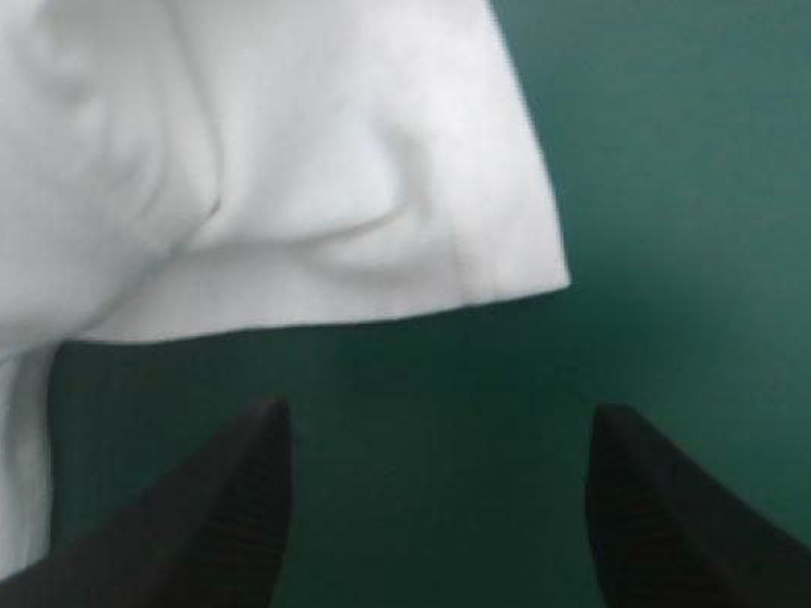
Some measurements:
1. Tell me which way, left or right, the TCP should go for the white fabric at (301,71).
left
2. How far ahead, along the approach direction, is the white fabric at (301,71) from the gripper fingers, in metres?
0.046
